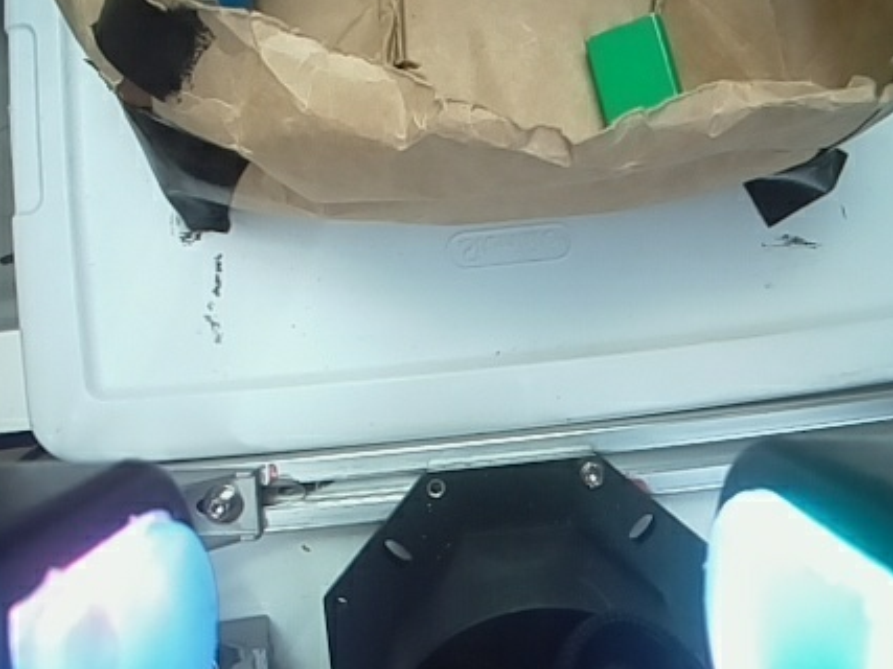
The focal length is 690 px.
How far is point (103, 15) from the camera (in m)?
0.162
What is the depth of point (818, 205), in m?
0.274
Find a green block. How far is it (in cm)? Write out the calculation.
Position in the image: (638, 70)
Edges: (592, 82), (670, 56)
Size in the image = sqrt((670 - 592)^2 + (82 - 56)^2) = 82 px
True size ≈ 3.0 cm
Distance = focal length * true size / size in the image = 690 * 3.0 / 82 = 25.2 cm
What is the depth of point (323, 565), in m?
0.269
